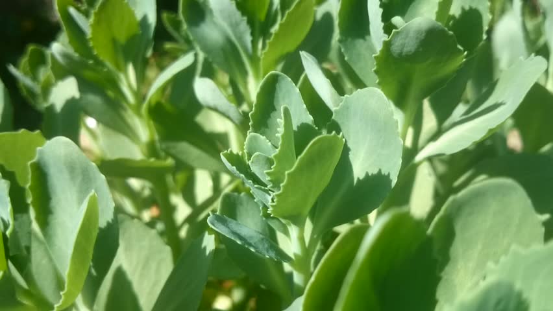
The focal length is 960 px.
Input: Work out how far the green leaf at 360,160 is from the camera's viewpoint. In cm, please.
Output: 35.7cm
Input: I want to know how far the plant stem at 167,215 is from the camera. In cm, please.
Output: 48.9cm
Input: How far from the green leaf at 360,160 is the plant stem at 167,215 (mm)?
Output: 161mm
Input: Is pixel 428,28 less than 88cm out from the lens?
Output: Yes
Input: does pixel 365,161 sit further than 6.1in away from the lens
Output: Yes
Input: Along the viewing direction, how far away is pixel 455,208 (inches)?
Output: 13.2in
